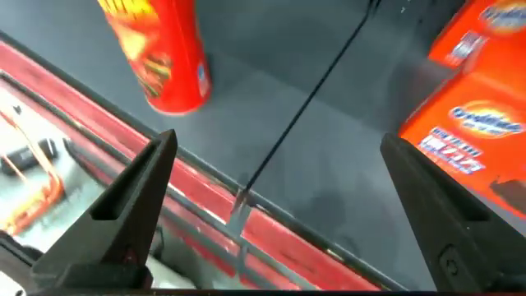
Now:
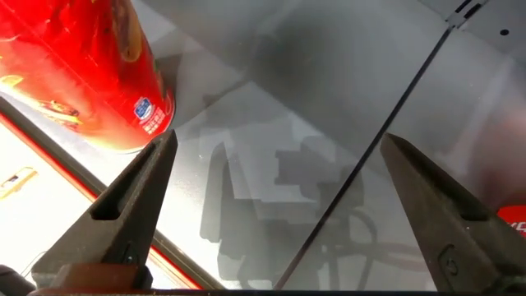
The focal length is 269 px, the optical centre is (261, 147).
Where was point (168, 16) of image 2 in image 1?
hidden
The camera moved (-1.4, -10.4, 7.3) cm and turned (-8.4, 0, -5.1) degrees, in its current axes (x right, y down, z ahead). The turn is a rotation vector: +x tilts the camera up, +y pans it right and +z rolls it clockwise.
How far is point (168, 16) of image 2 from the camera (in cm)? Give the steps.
Match in image 1: hidden, so can't triangulate
Depth ~ 21.1 cm
